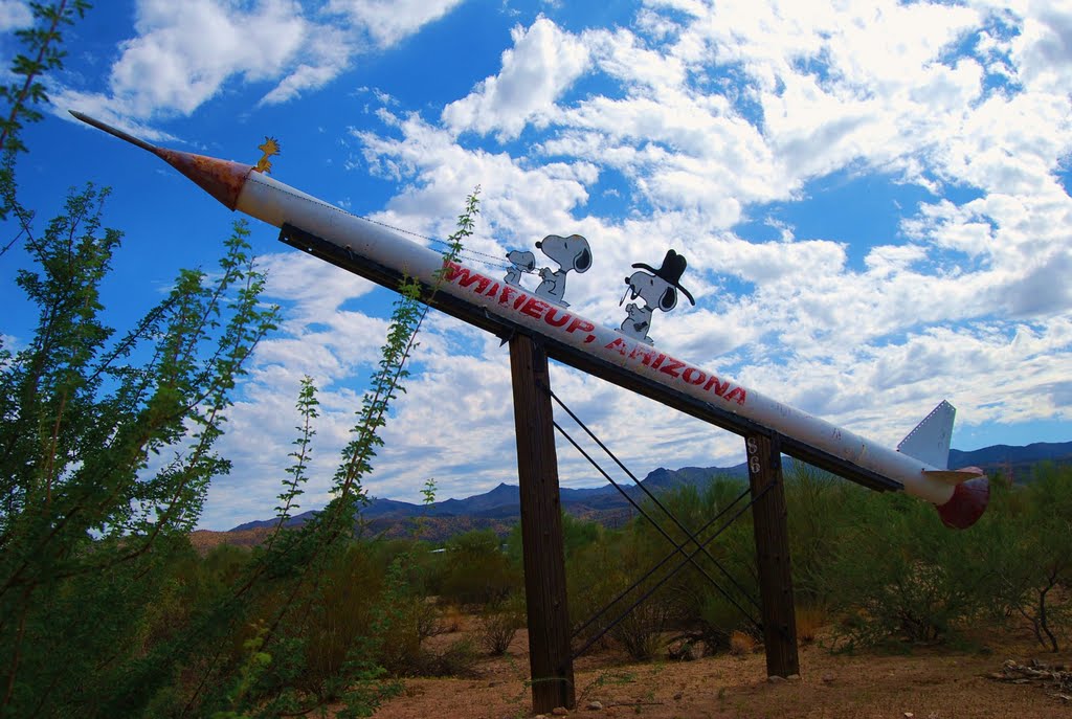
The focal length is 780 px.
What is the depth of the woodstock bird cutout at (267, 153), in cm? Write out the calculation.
Opposite edges: (274, 138), (258, 172)
Actual size ≈ 32.4 cm
Size in pixels = sqrt((274 - 258)^2 + (172 - 138)^2) = 38 px
Distance from the camera = focal length * actual size / size in pixels = 780 * 32.4 / 38 = 665.1 cm
